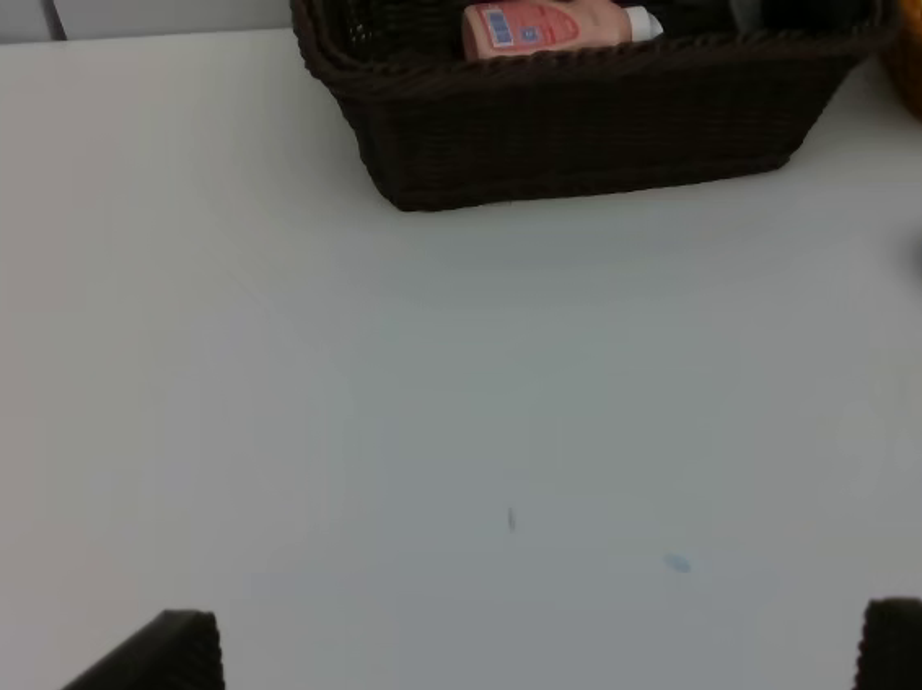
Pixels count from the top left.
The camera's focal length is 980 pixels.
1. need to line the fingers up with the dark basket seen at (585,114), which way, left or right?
My answer: right.
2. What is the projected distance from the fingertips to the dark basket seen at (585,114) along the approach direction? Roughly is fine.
I'd say 0.41 m.
